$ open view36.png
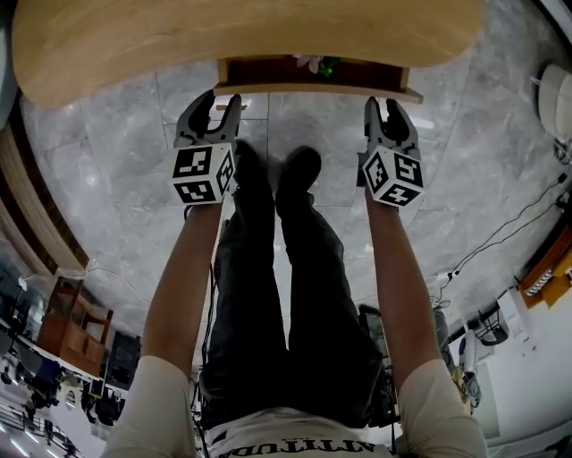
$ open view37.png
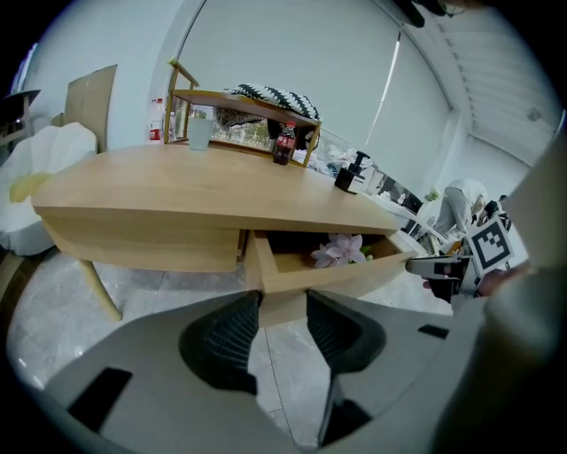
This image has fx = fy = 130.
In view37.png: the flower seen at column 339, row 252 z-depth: 9 inches
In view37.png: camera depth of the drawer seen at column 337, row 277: 5 inches
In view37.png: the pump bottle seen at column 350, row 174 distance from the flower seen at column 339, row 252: 11 inches
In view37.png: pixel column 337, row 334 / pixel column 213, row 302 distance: 3 inches
